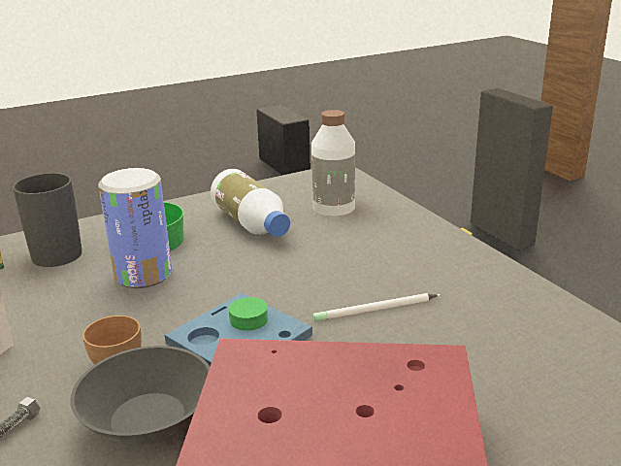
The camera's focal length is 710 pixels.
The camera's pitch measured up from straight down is 64°.
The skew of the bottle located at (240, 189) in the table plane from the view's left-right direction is 59°.
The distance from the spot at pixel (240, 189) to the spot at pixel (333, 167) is 5 inches.
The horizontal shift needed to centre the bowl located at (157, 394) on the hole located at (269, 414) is 5 inches.
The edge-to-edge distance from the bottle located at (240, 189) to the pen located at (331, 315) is 7 inches.
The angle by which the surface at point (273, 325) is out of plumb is 89°.
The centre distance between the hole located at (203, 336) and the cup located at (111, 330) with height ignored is 3 inches.
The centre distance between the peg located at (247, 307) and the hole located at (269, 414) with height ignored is 8 inches.
